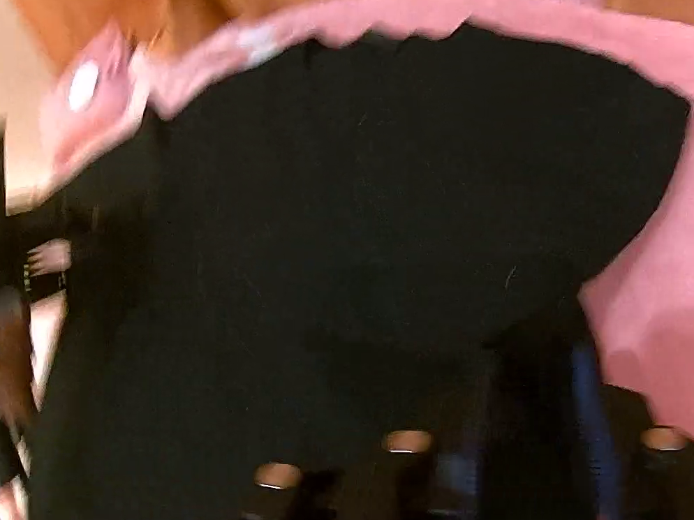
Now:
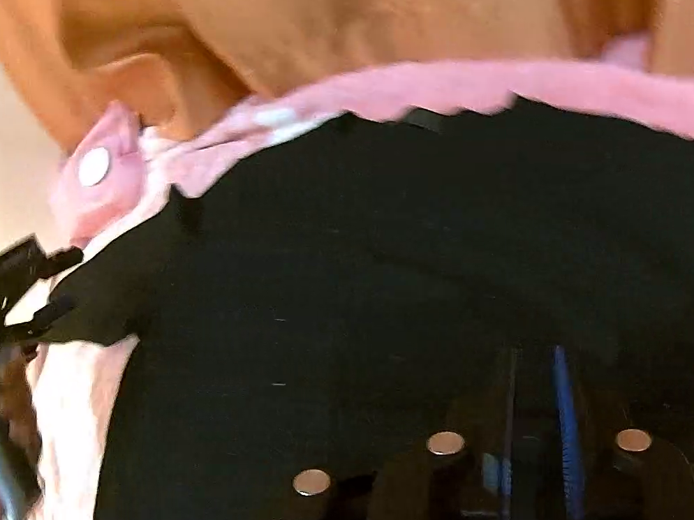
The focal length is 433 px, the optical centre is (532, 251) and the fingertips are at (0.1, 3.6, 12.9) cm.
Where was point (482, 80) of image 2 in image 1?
[444, 9]
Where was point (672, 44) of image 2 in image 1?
out of view
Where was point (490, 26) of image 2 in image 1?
out of view
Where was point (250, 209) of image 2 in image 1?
[220, 136]
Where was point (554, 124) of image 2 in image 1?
[504, 51]
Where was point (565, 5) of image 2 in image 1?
out of view
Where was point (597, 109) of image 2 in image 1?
[545, 36]
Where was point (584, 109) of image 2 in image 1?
[532, 35]
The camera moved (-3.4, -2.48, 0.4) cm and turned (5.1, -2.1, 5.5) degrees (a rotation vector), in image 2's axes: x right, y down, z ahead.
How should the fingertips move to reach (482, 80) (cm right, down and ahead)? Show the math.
Match in image 1: (444, 9)
Lens distortion: too large to triangulate
Depth by eye: about 28.2 cm
Right of the camera: about -3.5 cm
Down from the camera: about -11.8 cm
From the fingertips = (right, down, depth) - fingertips = (-3.5, -11.8, 28.2) - (0.1, 3.6, 12.9) = (-3.6, -15.4, 15.3) cm
Would closing now pinch that exact spot? no
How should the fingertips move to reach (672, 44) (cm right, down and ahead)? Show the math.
Match in image 1: out of view, so can't triangulate
Depth by eye: about 24.4 cm
Right of the camera: about 9.0 cm
Down from the camera: about -13.3 cm
From the fingertips = (right, down, depth) - fingertips = (9.0, -13.3, 24.4) - (0.1, 3.6, 12.9) = (8.9, -16.9, 11.5) cm
Would closing now pinch that exact spot? no
